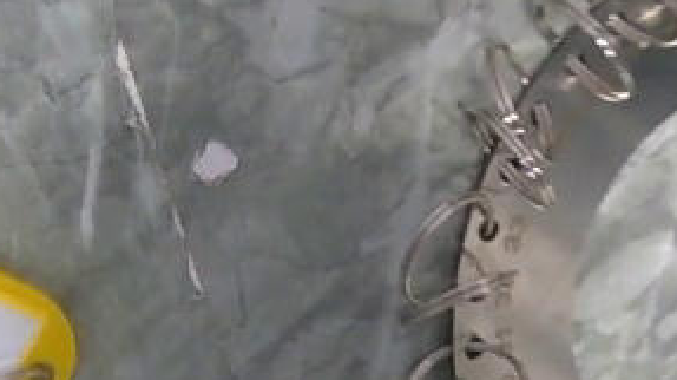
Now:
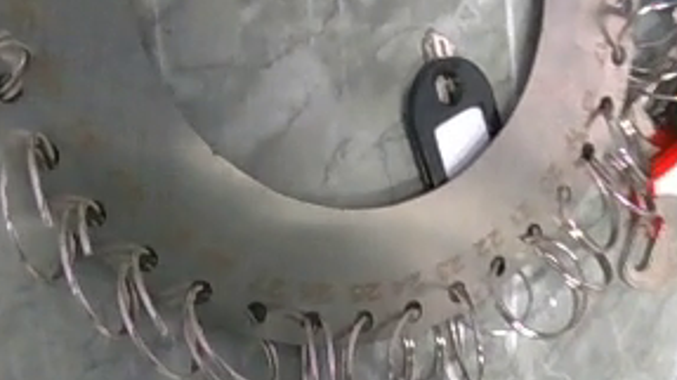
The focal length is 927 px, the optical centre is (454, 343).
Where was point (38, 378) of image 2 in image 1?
out of view
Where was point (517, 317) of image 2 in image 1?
out of view
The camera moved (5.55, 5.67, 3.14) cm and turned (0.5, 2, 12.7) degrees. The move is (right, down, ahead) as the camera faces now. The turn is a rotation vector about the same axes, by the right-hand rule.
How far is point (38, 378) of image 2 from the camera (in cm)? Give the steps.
Match in image 1: out of view, so can't triangulate
Depth ≈ 15.5 cm
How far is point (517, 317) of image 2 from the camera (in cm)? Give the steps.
Match in image 1: out of view, so can't triangulate
Depth ≈ 21.6 cm
